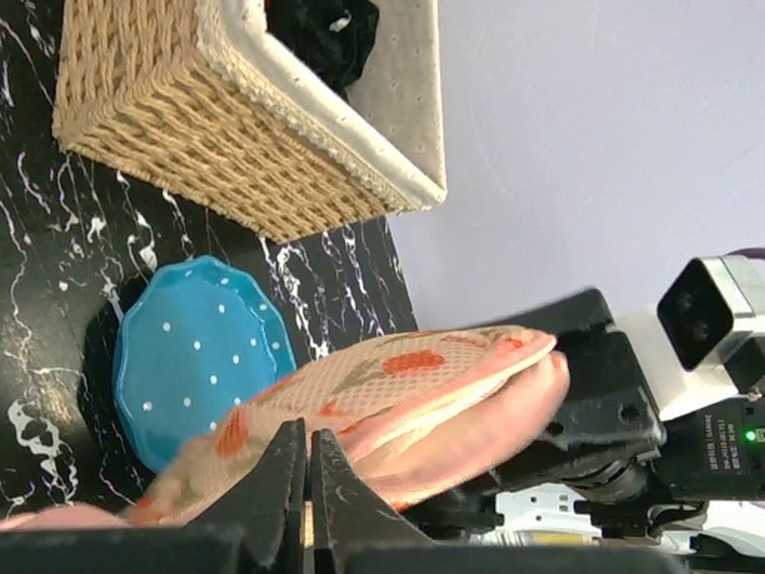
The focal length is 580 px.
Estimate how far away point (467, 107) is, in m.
0.727
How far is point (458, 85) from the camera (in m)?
0.720
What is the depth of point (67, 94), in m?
0.383
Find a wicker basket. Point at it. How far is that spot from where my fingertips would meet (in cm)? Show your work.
Where the fingertips would meet: pixel (311, 436), depth ~ 14.9 cm
Wicker basket: pixel (180, 95), depth ~ 34.5 cm
Forward = object depth - fingertip depth = 34.5 - 14.9 = 19.6 cm
Right of the fingertips ~ -8.2 cm
Down from the fingertips ~ -17.9 cm
Total distance = sqrt(forward**2 + right**2 + down**2) = sqrt(19.6**2 + (-8.2)**2 + (-17.9)**2) = 27.8 cm
